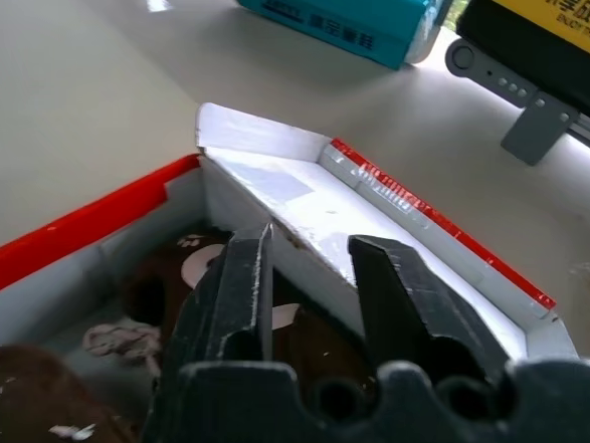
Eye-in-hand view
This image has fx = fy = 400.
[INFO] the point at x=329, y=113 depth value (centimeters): 35.3
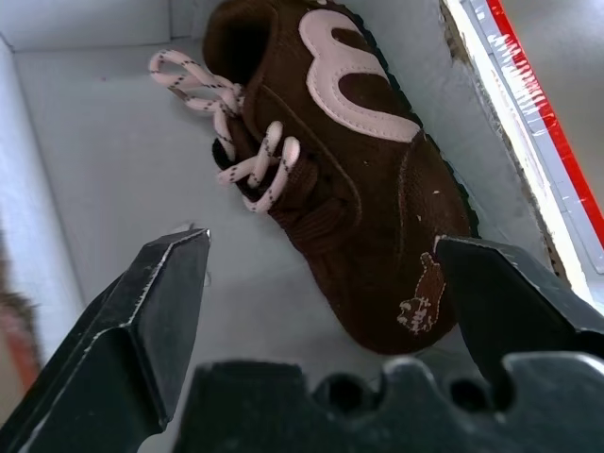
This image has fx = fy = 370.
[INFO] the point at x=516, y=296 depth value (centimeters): 7.1
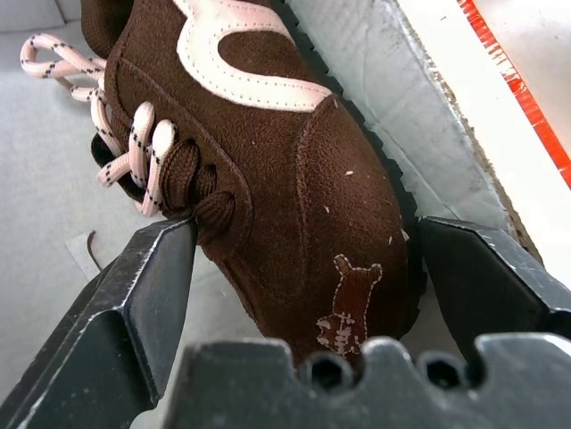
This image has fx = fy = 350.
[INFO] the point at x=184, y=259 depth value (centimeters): 8.8
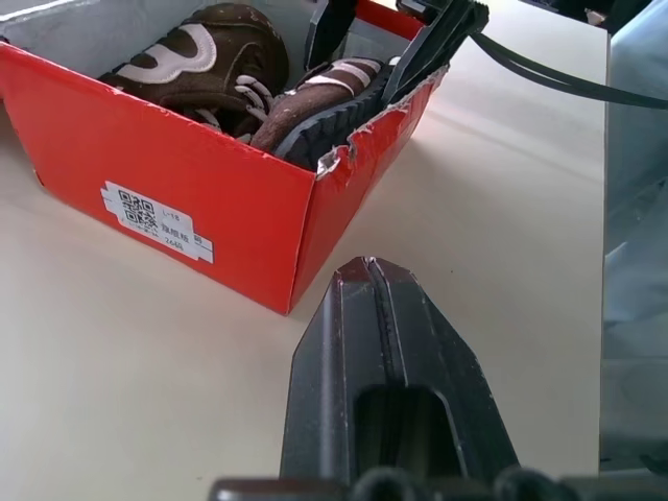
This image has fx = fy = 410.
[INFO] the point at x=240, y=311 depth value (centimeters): 18.0
